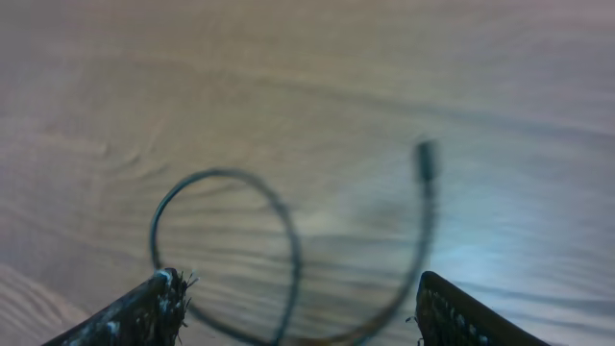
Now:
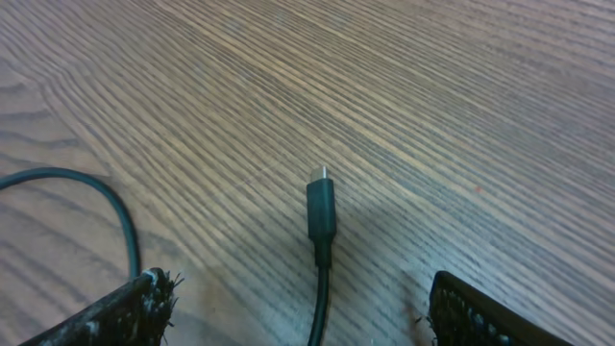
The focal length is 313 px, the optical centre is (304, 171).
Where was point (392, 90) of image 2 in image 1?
[381, 58]
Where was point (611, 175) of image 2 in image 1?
[531, 55]
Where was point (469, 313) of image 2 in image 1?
on the gripper
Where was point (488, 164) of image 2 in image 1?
[458, 79]
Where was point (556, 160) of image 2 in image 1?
[497, 60]
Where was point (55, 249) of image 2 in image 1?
[222, 237]
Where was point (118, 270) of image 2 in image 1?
[268, 231]
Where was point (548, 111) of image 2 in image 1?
[481, 31]
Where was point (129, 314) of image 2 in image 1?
on the gripper
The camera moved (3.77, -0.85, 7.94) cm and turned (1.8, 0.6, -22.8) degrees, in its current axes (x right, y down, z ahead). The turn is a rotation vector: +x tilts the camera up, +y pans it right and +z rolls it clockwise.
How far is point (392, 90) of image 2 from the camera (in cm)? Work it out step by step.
Same point in image 1: (381, 58)
Lens distortion: small
With the camera's turn undone = (381, 58) rotated by (-1.8, -0.6, 22.8) degrees = (412, 106)
Shift in x = 412 - 392 = 20 px
Pixels from centre = 412 - 304 = 108 px
Depth = (focal length · move right - pixels from centre · move ahead) / shift = (313 · 3.77 - 108 · 7.94) / 20 = (1180.01 - 857.52) / 20 = 322.49 / 20 = 16.1 cm
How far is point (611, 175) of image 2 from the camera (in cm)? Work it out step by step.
Same point in image 1: (531, 55)
Lens distortion: small
With the camera's turn undone = (531, 55) rotated by (-1.8, -0.6, 22.8) degrees = (550, 161)
Shift in x = 550 - 611 = -61 px
Pixels from centre = 550 - 304 = 246 px
Depth = (focal length · move right - pixels from centre · move ahead) / shift = (313 · 3.77 - 246 · 7.94) / (-61) = (1180.01 - 1953.24) / (-61) = -773.23 / (-61) = 12.7 cm
